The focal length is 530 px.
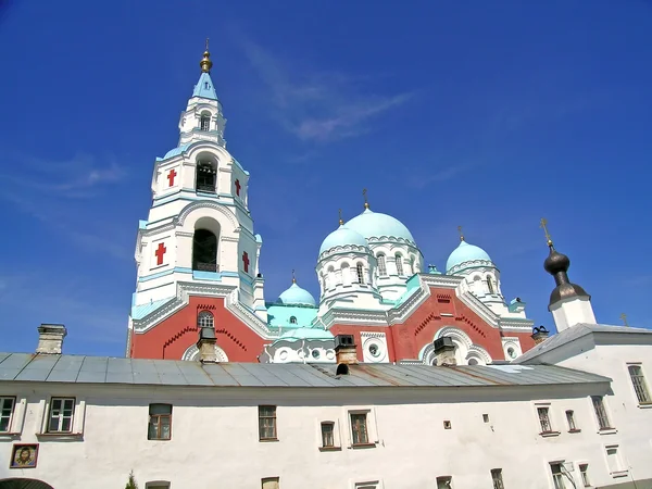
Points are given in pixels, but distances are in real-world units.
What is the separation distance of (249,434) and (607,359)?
40.7 ft

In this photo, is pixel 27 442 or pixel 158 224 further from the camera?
pixel 158 224

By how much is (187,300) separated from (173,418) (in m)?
13.1

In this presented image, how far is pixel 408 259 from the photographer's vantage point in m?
35.2

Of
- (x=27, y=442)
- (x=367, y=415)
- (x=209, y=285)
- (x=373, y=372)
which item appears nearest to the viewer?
(x=27, y=442)

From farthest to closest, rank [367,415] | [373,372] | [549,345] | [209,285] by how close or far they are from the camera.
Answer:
1. [209,285]
2. [549,345]
3. [373,372]
4. [367,415]

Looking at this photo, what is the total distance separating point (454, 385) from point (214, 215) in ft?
53.0

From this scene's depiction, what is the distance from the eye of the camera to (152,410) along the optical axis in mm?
11320

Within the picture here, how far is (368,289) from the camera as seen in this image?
30.2 metres

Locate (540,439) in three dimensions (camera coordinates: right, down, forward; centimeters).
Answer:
(585, 532, 1436)

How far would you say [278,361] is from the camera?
2339cm

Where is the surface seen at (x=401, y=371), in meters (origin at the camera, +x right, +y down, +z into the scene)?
(2.25, 3.78, 15.72)

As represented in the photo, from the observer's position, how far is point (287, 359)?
23.5 meters

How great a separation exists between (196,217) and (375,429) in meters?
16.3

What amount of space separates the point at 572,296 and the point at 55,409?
20.2 meters

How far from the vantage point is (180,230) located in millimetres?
25500

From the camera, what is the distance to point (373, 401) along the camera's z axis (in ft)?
43.2

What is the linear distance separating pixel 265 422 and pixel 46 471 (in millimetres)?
4467

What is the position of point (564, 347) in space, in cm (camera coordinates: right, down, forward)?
(845, 364, 1866)

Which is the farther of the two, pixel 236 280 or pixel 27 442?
pixel 236 280

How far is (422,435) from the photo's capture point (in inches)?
518

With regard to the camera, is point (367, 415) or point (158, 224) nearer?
point (367, 415)

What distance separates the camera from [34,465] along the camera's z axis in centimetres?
998
